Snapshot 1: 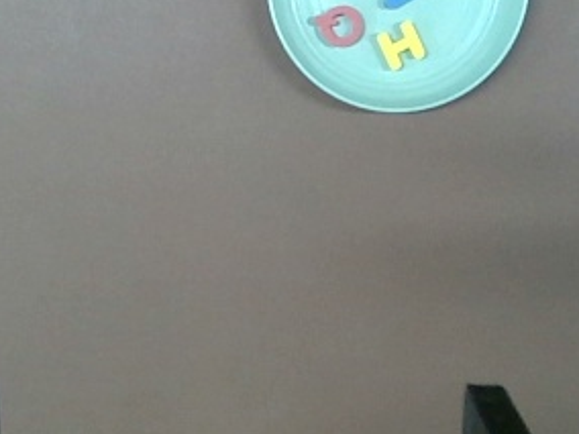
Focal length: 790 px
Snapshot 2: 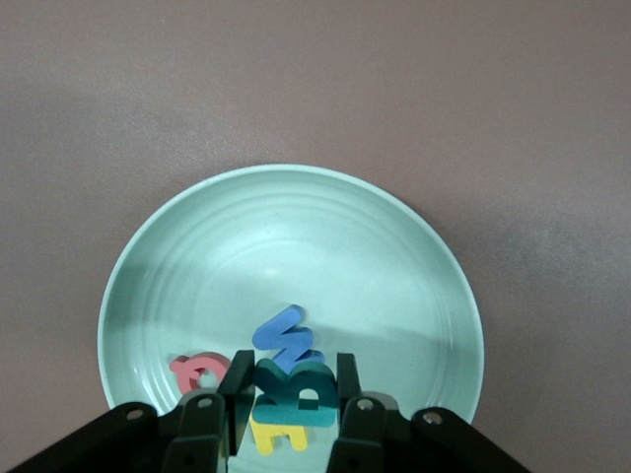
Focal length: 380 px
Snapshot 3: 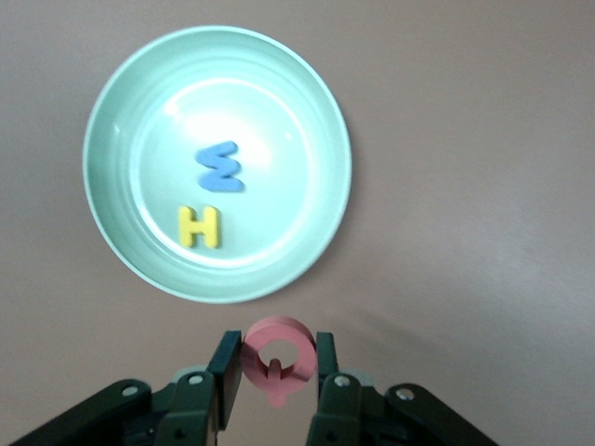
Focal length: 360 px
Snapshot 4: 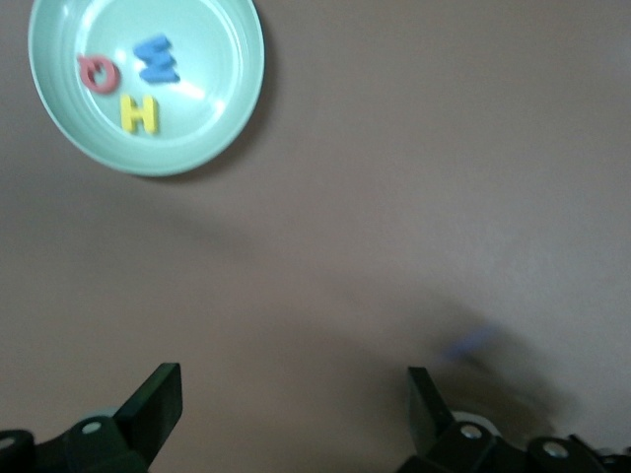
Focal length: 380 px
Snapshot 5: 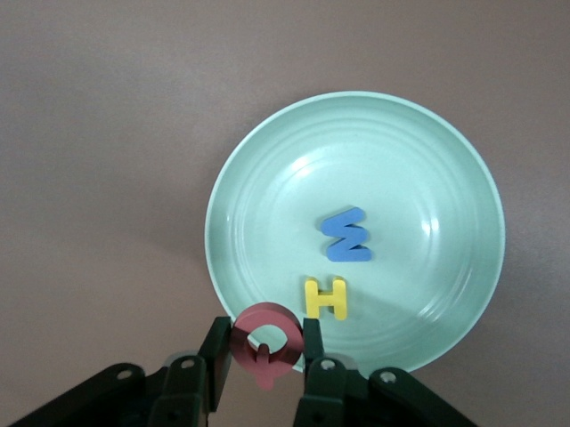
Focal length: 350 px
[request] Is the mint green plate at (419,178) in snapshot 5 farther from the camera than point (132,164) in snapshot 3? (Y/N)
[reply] N.
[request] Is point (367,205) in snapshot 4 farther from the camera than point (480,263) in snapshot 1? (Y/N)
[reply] N.
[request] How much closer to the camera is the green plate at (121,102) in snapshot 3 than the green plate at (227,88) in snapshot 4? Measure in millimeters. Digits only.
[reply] 70
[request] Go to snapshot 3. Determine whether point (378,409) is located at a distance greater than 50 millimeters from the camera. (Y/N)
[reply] Y.
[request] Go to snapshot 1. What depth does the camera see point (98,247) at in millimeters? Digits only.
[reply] 660
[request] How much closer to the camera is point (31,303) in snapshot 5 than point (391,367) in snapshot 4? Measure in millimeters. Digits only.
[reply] 88
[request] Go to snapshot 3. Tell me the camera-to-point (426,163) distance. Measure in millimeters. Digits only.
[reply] 274
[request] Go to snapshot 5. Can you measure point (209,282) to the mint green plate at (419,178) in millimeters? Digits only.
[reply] 177
